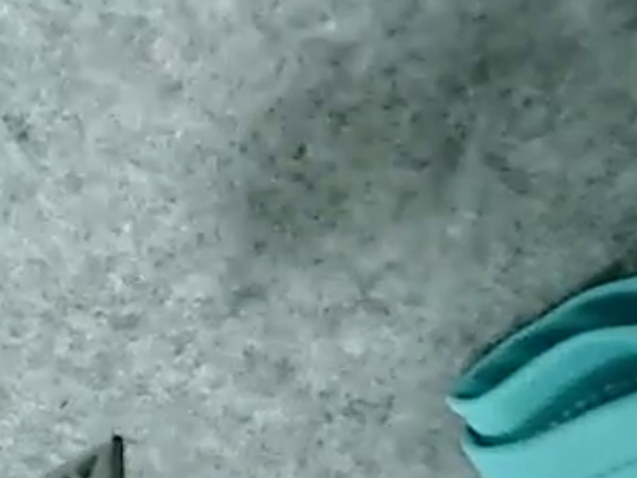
3D dist pixel [568, 117] to pixel [11, 261]: 79 mm
estimated depth of pixel [360, 292]: 144 mm
farther from viewpoint pixel [568, 117] vs pixel [267, 373]: Pixel [267, 373]
pixel [274, 273] observed depth: 141 mm
range to pixel [11, 261]: 138 mm
pixel [443, 197] depth from viewpoint: 134 mm
pixel [360, 292] to pixel [267, 373] dist: 22 mm
range to pixel [449, 276]: 142 mm
